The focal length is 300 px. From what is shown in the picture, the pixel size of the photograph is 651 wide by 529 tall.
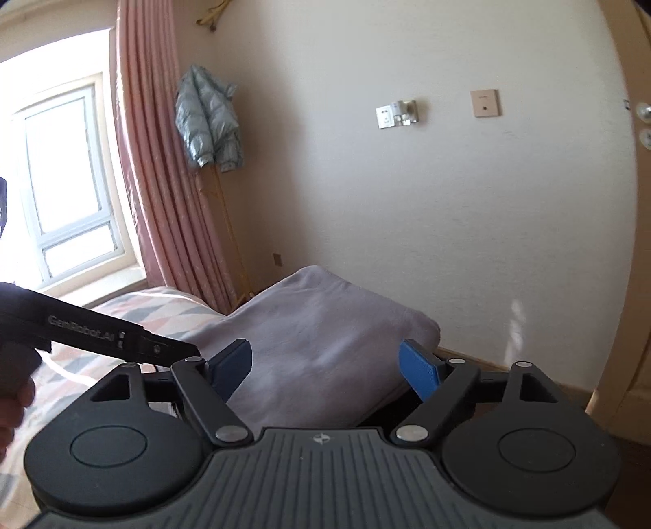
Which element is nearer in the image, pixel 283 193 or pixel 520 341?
pixel 520 341

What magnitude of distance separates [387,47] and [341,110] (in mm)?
371

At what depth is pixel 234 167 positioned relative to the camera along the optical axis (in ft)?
5.432

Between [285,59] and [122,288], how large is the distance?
1663 millimetres

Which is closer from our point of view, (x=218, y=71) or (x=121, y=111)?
(x=121, y=111)

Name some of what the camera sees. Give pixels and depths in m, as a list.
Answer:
- hanging jacket [208, 122]: 1.460 m
- pink curtain [163, 195]: 1.586 m

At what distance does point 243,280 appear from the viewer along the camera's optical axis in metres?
2.239

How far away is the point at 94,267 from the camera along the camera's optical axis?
2013 mm

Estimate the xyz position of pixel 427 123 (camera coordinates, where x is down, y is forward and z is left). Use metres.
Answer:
(-0.540, 0.932, -0.365)

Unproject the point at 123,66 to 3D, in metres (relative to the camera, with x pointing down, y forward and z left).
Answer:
(-1.331, 1.259, 1.282)

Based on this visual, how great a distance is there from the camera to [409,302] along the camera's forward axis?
4.305 feet

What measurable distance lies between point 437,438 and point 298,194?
1.623m

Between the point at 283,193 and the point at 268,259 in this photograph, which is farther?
the point at 268,259

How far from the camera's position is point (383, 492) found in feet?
0.135

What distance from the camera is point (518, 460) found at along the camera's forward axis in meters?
0.042

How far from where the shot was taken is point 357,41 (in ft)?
3.219

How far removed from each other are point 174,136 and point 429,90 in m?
1.462

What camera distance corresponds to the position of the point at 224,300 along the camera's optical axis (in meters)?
2.069
